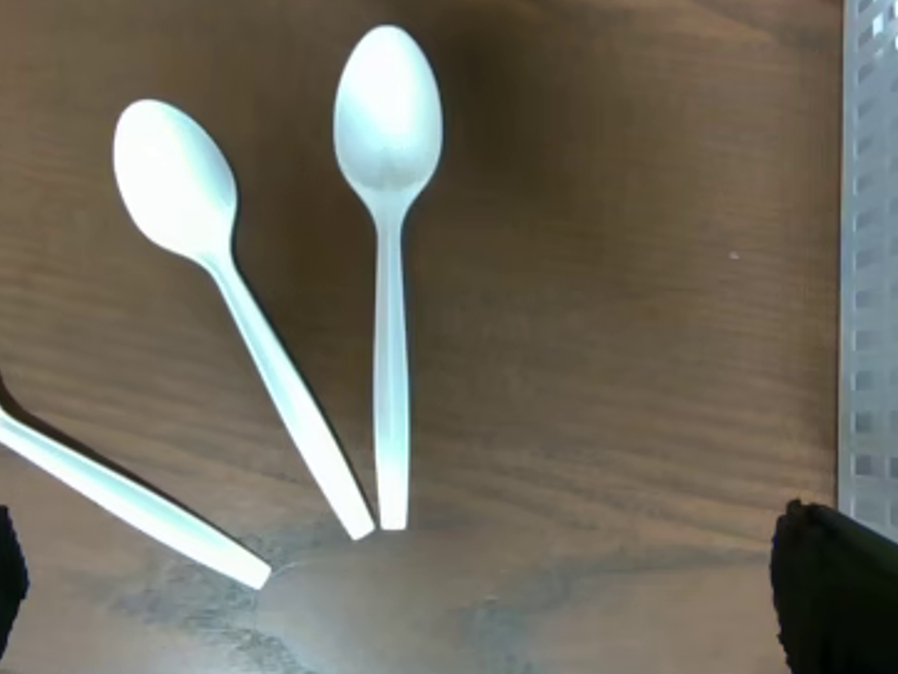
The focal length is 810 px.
Input: how far is the hand from the white spoon near (389,103) at the finger tips
Output: 20.5 centimetres
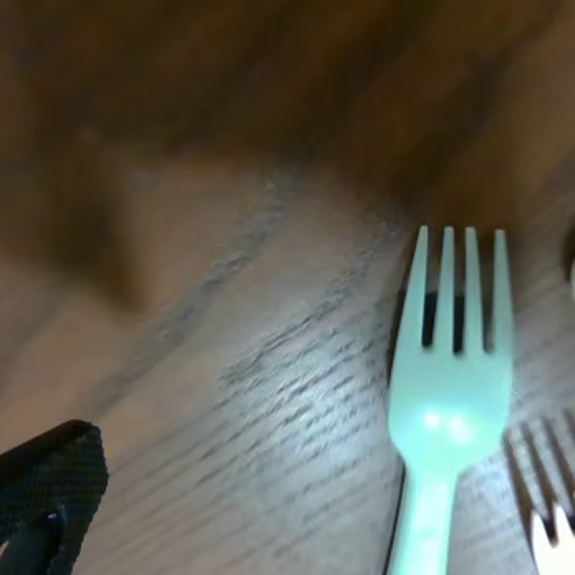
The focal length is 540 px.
Input: how far is the hand from the white plastic fork near (451,385) at the finger tips
Output: 3.0 centimetres
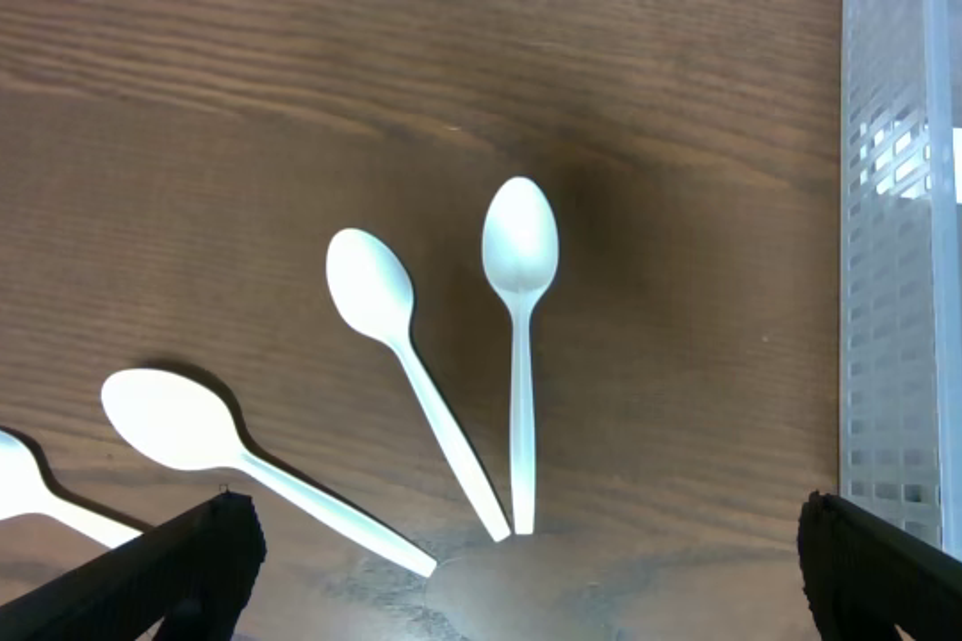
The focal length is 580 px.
Input: how far is the hand from the white spoon near (521,232) at the finger tips
Output: 20.5 centimetres
